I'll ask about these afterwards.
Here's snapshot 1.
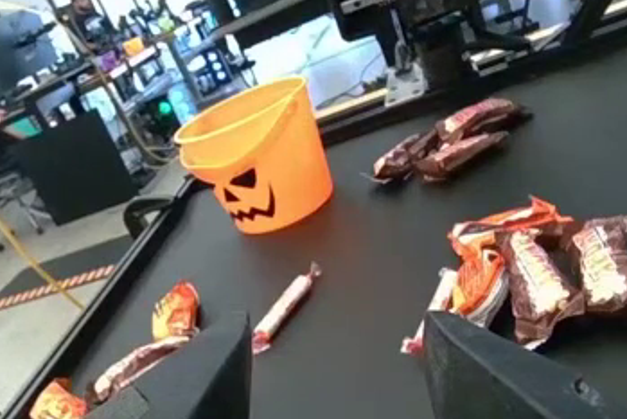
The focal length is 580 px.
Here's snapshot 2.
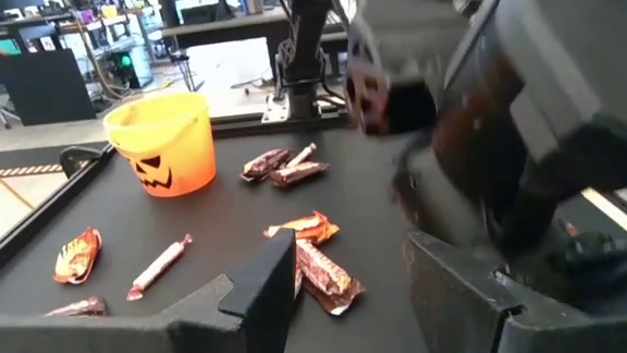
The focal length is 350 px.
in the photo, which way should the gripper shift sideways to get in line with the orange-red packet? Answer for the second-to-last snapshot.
left

